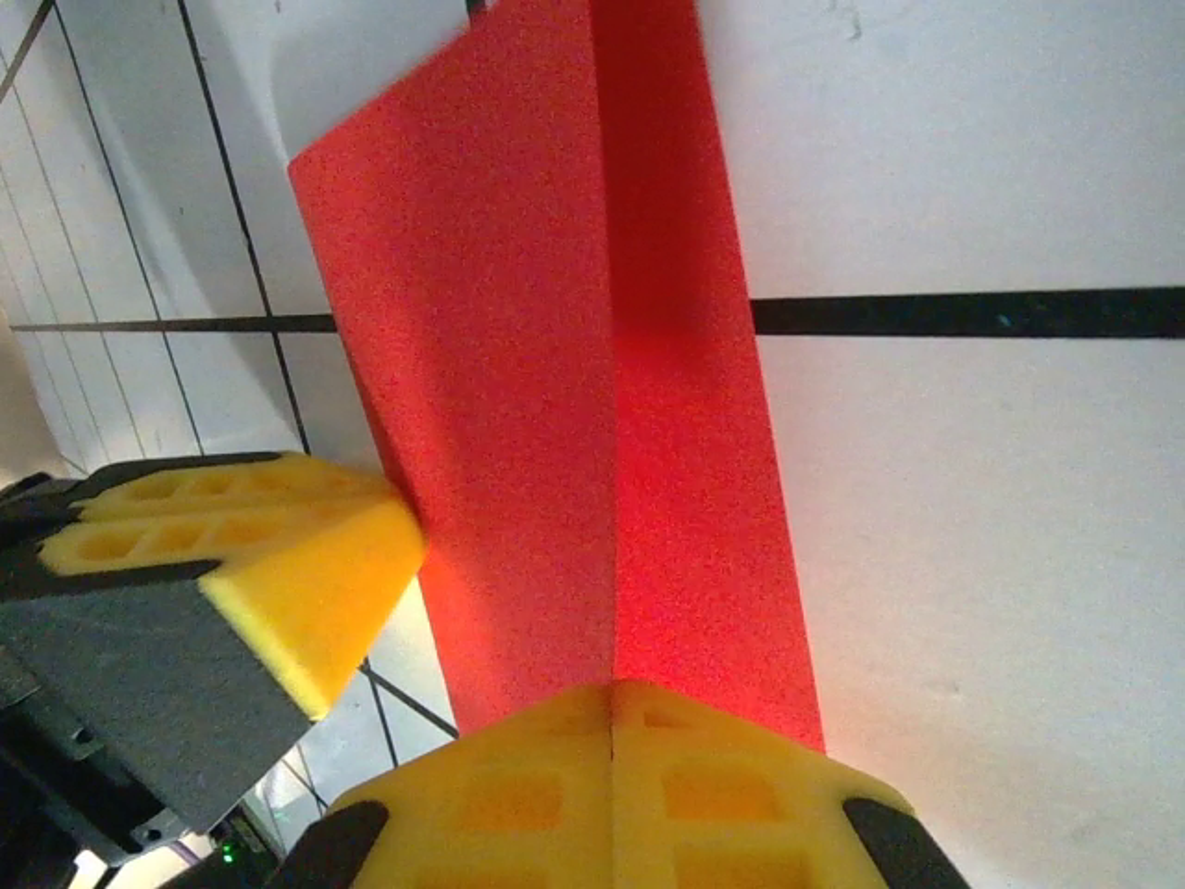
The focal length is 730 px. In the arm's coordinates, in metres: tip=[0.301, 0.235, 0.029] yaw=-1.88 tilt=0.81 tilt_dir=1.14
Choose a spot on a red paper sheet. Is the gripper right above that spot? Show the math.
Red paper sheet: pixel (521, 213)
Where the gripper would land: (679, 671)
Gap right in the picture ≈ -0.025 m
Gap up in the picture ≈ 0.060 m
Picture right, in the arm's axes = (cos(yaw), sin(yaw)) = (cos(-1.88), sin(-1.88)) = (-0.304, -0.953)
Picture up, in the arm's axes = (-sin(yaw), cos(yaw)) = (0.953, -0.304)
Move = gap right × picture right + gap up × picture up = -0.025 × (-0.304, -0.953) + 0.060 × (0.953, -0.304) = (0.065, 0.006) m
New position = tip + move = (0.301, 0.235) + (0.065, 0.006) = (0.366, 0.241) m
Distance to move = √(0.065² + 0.006²) = 0.065 m
Lined up (within 0.02 m)? 0.065 ≥ 0.02, so no
